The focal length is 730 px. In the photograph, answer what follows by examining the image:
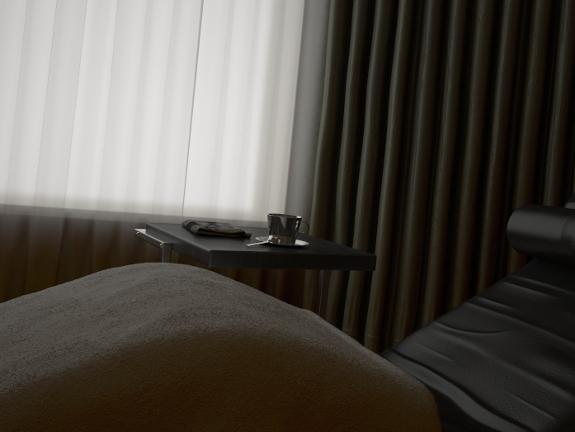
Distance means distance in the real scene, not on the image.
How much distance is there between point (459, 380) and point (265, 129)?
1.63m

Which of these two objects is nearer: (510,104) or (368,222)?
(510,104)

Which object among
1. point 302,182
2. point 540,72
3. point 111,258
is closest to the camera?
point 540,72

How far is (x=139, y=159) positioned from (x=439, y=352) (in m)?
1.52

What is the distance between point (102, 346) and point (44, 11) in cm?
195

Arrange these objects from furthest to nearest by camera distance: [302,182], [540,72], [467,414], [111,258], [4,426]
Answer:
[302,182] > [111,258] > [540,72] > [467,414] > [4,426]

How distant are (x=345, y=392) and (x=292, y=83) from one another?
2049mm

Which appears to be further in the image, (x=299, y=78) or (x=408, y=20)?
(x=299, y=78)

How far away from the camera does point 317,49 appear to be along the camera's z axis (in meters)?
3.01

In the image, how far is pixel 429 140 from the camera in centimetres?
276

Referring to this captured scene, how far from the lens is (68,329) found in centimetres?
118

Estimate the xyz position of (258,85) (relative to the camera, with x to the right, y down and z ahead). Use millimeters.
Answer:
(-118, -533, 2950)

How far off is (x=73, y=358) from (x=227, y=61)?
1985mm

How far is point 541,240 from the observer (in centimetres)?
177

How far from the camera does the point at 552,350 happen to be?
153 centimetres

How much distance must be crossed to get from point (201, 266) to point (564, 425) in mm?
1820

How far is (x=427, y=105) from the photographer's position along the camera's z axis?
2.74 meters

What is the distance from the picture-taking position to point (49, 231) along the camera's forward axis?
8.89 feet

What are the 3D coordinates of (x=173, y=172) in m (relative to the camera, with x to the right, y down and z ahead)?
(-0.45, -0.17, 2.85)

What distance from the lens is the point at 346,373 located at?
3.73 ft

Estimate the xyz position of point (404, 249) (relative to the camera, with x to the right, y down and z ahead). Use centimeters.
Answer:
(44, 12, 280)

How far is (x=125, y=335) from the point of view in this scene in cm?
108

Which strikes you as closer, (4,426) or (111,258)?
(4,426)
